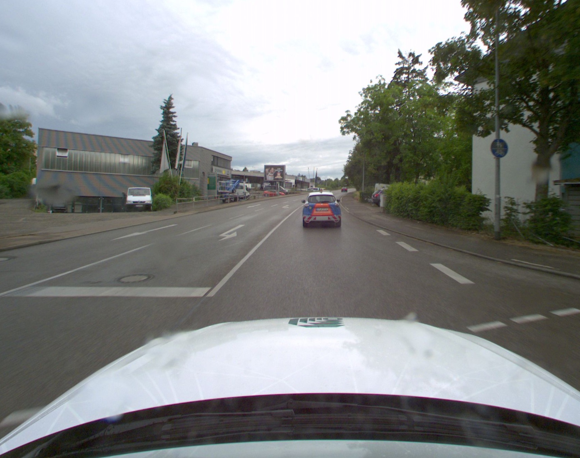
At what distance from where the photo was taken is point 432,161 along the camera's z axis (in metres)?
33.2

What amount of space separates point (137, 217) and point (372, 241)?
15.9 meters

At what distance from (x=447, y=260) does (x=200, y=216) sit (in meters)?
15.7

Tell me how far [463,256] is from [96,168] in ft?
136

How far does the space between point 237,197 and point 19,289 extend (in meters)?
31.4

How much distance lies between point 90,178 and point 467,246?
4095 cm

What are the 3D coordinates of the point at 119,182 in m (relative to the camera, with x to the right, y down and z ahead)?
(-19.96, -5.48, 40.07)

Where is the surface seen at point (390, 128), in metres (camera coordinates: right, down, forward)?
(11.36, -11.19, 35.52)

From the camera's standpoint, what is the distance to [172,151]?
37401 millimetres

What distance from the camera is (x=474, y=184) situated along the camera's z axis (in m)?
16.5

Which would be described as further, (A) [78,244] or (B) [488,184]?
(B) [488,184]

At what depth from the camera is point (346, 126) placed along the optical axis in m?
38.3

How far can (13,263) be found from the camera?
7.97 metres

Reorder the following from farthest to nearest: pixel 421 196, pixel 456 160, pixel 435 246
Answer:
pixel 456 160 > pixel 421 196 > pixel 435 246

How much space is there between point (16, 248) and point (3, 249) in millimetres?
285

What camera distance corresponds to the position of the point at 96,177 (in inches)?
1528

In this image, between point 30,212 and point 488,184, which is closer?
point 488,184

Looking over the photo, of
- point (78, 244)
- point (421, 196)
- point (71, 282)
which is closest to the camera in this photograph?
point (71, 282)

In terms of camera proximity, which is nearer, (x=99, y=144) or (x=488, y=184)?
(x=488, y=184)

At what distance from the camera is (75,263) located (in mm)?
7879

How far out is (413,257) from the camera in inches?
297

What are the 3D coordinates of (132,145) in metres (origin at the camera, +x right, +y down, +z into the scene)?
(-18.76, -10.03, 40.27)

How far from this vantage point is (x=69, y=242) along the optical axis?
36.6ft
